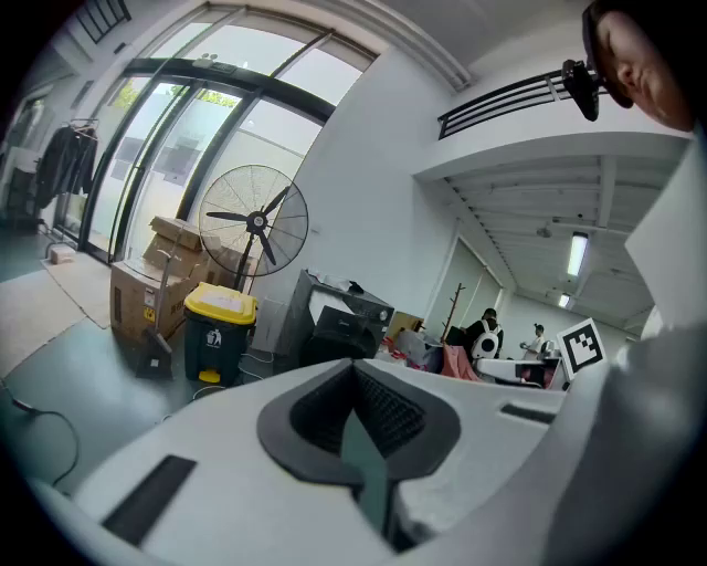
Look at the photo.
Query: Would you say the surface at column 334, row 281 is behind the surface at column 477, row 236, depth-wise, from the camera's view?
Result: No
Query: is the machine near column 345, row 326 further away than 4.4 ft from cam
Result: No
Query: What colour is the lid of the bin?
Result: The bin's lid is yellow.
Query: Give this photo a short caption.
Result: Fisheye view of a cluttered indoor workspace
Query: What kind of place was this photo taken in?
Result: An indoor workspace with large glass doors
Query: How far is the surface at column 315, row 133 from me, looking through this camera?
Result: 5.2 ft from the camera.
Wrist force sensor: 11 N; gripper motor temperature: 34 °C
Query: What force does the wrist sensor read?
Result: 11 N
